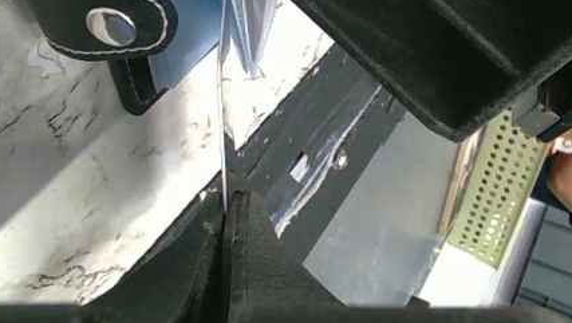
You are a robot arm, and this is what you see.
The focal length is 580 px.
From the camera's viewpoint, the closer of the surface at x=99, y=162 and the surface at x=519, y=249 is the surface at x=99, y=162.
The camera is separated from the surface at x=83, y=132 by 158 mm.
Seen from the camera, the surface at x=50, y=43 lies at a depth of 130 mm.
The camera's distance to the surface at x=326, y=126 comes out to 317 mm.
